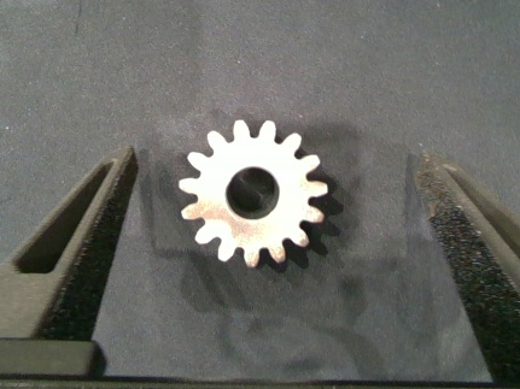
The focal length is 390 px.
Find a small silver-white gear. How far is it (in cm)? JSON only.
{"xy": [252, 234], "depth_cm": 11.2}
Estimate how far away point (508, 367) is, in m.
0.08
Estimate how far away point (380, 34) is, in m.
0.14
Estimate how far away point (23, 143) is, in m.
0.14
